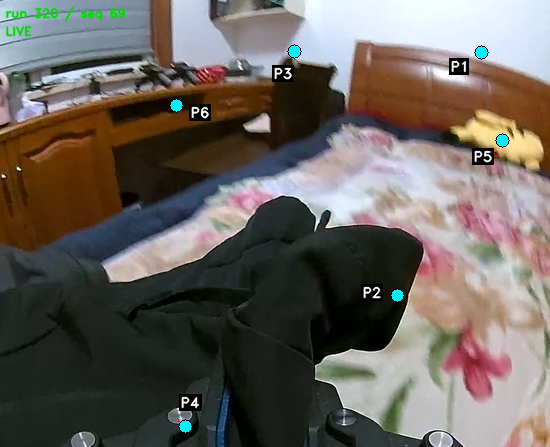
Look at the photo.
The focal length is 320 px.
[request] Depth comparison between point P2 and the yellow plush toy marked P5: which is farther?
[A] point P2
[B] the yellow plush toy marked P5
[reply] B
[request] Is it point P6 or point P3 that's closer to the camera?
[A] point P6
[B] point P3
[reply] A
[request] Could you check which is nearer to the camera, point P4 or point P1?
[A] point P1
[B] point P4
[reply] B
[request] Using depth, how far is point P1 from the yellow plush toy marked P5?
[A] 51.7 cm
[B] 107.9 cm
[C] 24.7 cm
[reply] A
